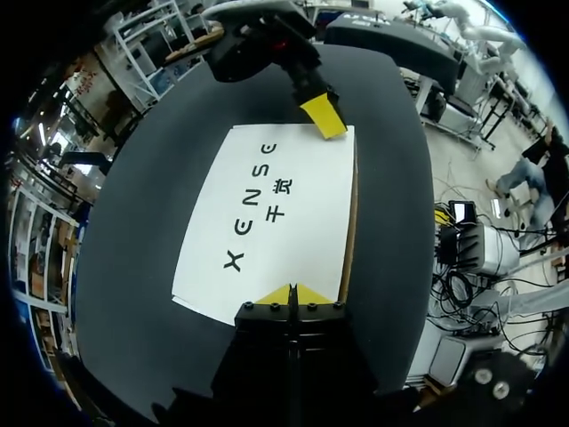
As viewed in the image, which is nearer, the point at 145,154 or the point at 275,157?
the point at 275,157

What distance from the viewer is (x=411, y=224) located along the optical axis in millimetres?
173

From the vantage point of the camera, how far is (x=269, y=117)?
0.257 metres

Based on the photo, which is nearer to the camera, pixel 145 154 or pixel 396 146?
pixel 396 146

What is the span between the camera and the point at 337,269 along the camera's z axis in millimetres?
118

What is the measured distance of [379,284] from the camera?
15.8 cm

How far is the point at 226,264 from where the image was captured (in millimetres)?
132

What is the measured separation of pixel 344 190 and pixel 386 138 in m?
0.149

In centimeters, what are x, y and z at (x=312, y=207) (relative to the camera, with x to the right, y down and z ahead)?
(1.5, -0.9, 13.7)

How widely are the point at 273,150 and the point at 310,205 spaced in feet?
0.236

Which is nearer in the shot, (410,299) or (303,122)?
(410,299)

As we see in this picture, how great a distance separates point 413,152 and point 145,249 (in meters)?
0.403

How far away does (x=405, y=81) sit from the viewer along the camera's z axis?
47.32 inches

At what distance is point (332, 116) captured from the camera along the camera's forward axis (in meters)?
0.150

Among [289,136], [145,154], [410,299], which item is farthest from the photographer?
[145,154]

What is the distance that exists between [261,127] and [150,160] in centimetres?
25.5

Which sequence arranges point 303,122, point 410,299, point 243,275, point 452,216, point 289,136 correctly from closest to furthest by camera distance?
point 243,275
point 410,299
point 289,136
point 303,122
point 452,216

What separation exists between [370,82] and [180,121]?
40.2cm

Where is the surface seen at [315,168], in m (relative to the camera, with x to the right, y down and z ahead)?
(0.019, -0.043, 0.151)

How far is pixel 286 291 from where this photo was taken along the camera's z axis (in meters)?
0.098

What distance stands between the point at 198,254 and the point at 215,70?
0.183 meters

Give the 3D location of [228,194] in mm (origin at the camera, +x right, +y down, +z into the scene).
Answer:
(-57, -23, 161)

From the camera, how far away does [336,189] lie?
0.458ft
